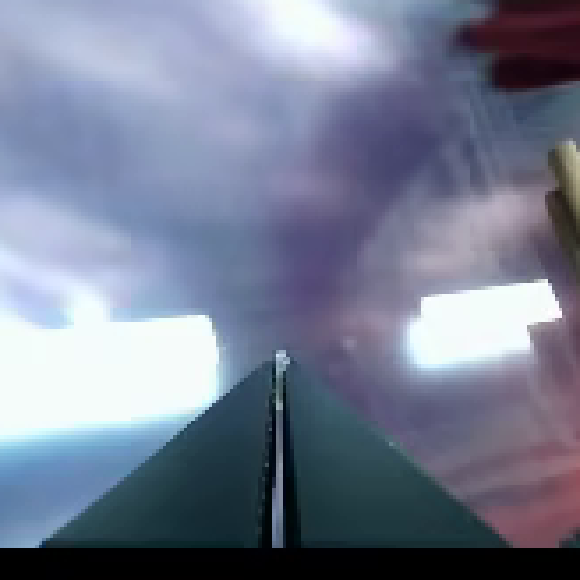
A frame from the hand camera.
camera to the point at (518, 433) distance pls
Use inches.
About 28.9 in
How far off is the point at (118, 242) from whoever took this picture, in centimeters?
About 58.2 cm
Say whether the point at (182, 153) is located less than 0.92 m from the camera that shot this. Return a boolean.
True
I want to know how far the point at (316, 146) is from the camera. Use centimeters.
About 70.9 cm
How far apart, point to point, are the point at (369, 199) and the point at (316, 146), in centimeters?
About 6.4 cm
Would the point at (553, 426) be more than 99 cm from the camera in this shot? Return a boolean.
False
